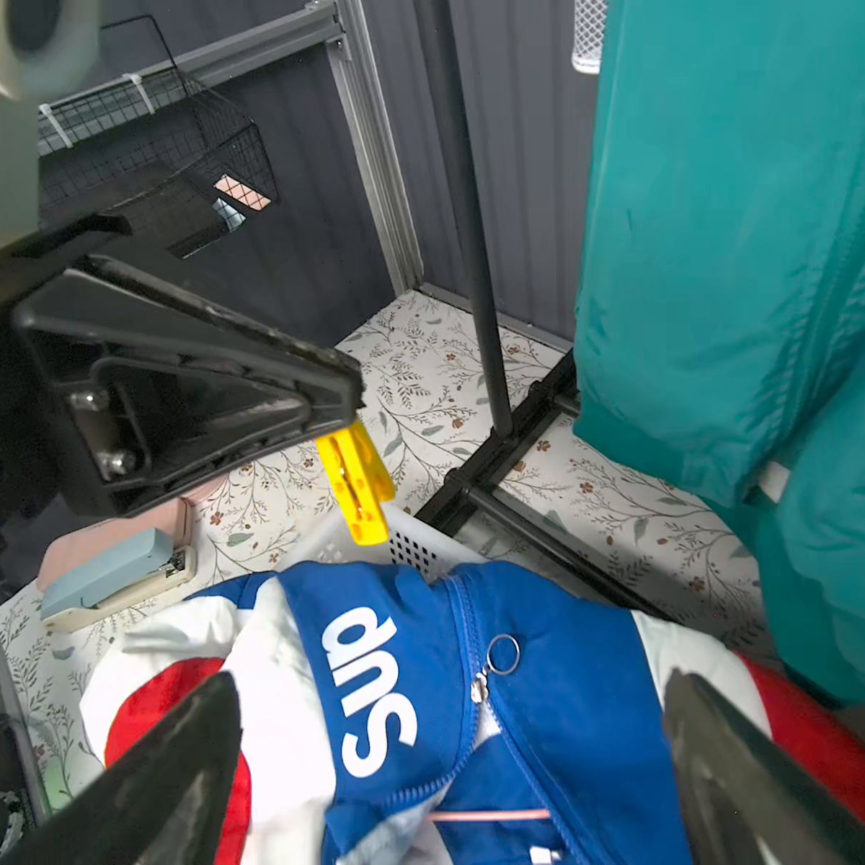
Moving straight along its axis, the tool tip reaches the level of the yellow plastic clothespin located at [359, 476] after 7.1 cm.
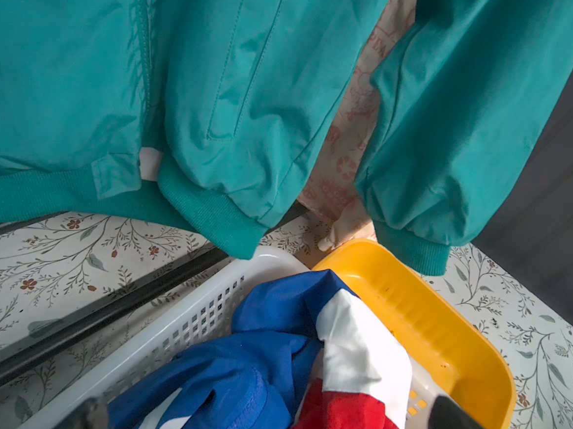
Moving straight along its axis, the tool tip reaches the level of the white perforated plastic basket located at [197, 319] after 17.1 cm.
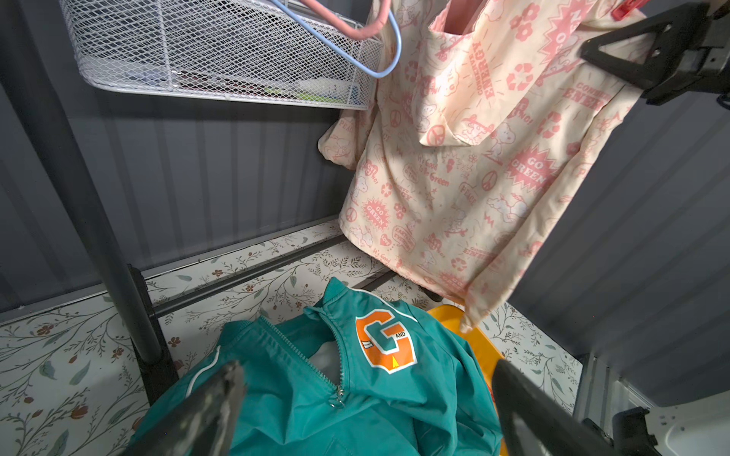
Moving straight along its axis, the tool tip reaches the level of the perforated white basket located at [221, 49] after 29.5 cm.
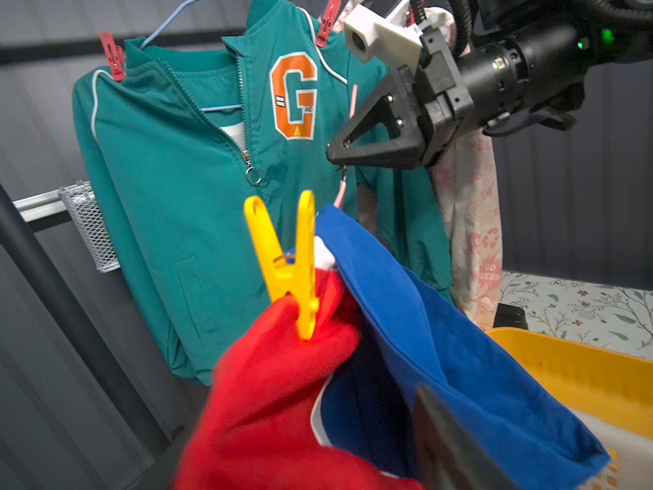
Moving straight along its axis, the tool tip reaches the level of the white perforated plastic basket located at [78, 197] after 27.1 cm.
